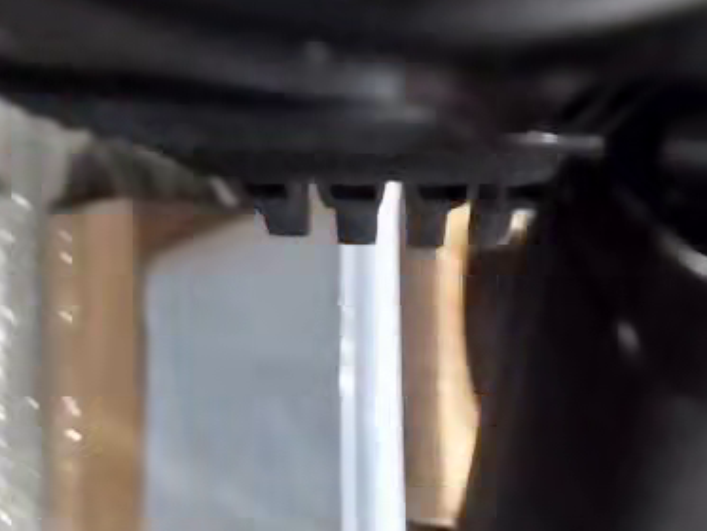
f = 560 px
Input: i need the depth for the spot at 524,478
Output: 5.6 centimetres
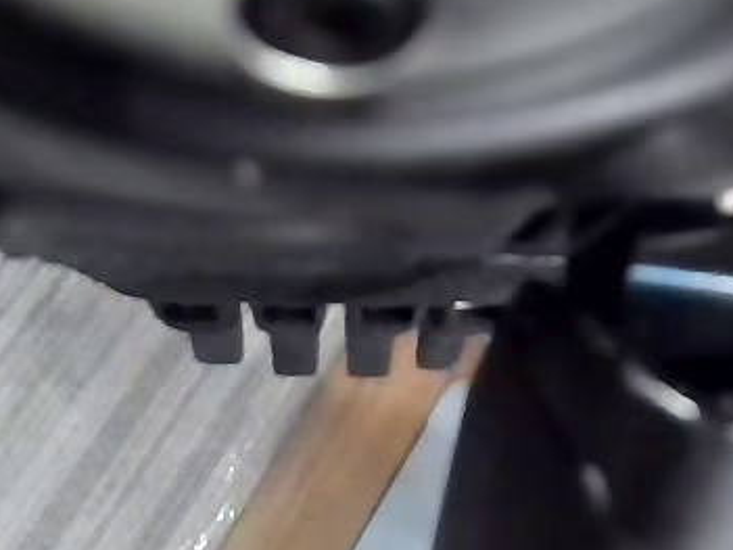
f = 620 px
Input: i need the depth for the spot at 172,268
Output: 6.6 centimetres
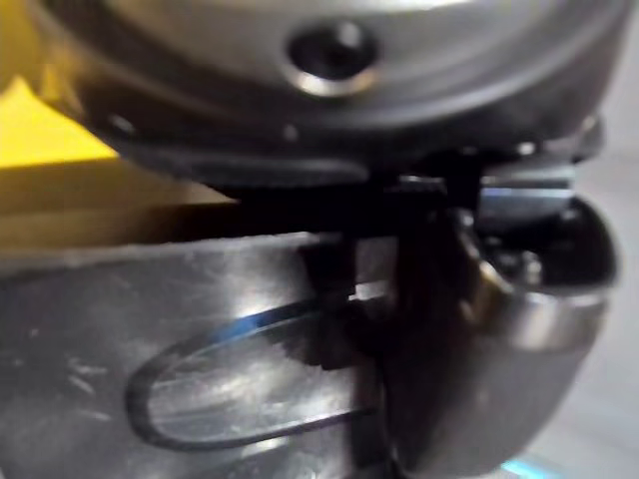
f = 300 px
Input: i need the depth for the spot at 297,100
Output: 4.4 centimetres
